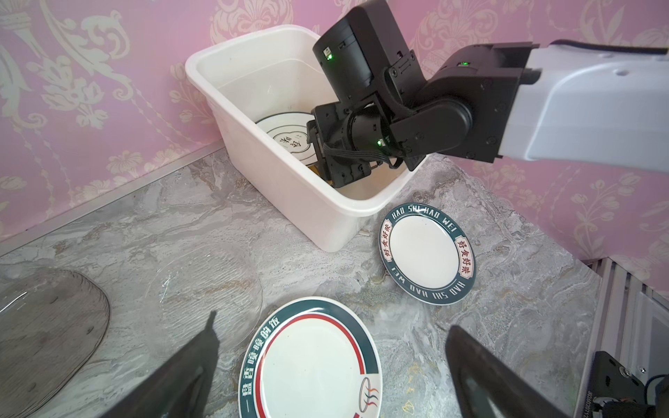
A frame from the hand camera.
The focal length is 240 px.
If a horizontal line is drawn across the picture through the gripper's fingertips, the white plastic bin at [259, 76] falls above it.
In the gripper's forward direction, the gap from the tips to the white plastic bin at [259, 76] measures 41.1 centimeters.
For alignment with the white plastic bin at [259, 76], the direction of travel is left.
